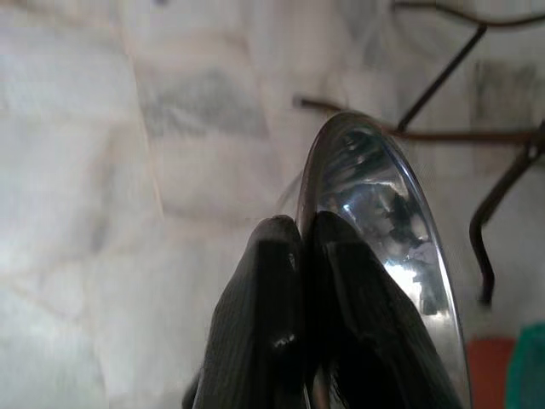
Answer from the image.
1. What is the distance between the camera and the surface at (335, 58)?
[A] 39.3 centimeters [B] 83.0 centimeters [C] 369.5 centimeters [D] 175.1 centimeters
B
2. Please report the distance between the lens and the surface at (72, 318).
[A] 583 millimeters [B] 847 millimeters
A
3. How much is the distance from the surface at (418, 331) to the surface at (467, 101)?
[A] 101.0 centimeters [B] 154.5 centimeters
A
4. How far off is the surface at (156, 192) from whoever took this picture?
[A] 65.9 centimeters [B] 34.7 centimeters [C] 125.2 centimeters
A
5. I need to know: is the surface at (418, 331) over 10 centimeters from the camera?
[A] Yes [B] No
B
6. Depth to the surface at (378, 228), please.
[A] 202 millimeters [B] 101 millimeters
A
